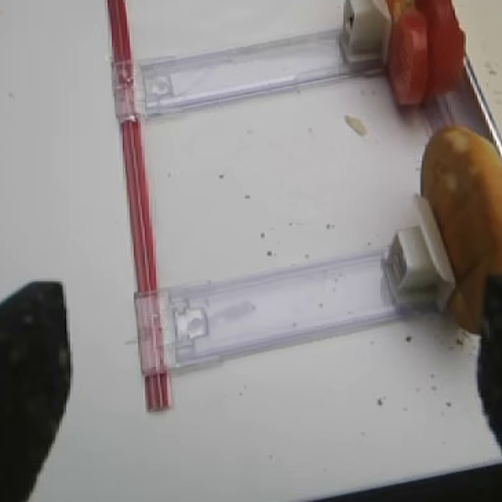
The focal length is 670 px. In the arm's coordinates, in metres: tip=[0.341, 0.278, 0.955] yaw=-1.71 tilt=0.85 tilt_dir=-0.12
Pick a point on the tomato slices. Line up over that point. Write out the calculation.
Tomato slices: pixel (419, 15)
Going straight down, the gripper lands at: (281, 441)
Offset right in the picture ≈ 0.072 m
Offset up in the picture ≈ 0.186 m
Picture right, in the arm's axes = (cos(yaw), sin(yaw)) = (cos(-1.71), sin(-1.71)) = (-0.139, -0.990)
Picture up, in the arm's axes = (-sin(yaw), cos(yaw)) = (0.990, -0.139)
Move = offset right * picture right + offset up * picture up = 0.072 * (-0.139, -0.990) + 0.186 * (0.990, -0.139) = (0.174, -0.097) m
New position = tip + move = (0.341, 0.278) + (0.174, -0.097) = (0.515, 0.181) m
Length of the move = sqrt(0.174^2 + (-0.097)^2) = 0.199 m
Already lined up (within 0.02 m)? 0.199 >= 0.02, so no
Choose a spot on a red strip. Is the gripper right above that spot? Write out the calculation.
Red strip: pixel (124, 134)
Going straight down, the gripper lands at: (281, 441)
Offset right in the picture ≈ -0.083 m
Offset up in the picture ≈ 0.159 m
Picture right, in the arm's axes = (cos(yaw), sin(yaw)) = (cos(-1.71), sin(-1.71)) = (-0.139, -0.990)
Picture up, in the arm's axes = (-sin(yaw), cos(yaw)) = (0.990, -0.139)
Move = offset right * picture right + offset up * picture up = -0.083 * (-0.139, -0.990) + 0.159 * (0.990, -0.139) = (0.169, 0.060) m
New position = tip + move = (0.341, 0.278) + (0.169, 0.060) = (0.510, 0.338) m
Length of the move = sqrt(0.169^2 + 0.060^2) = 0.179 m
Lined up (within 0.02 m)? 0.179 >= 0.02, so no
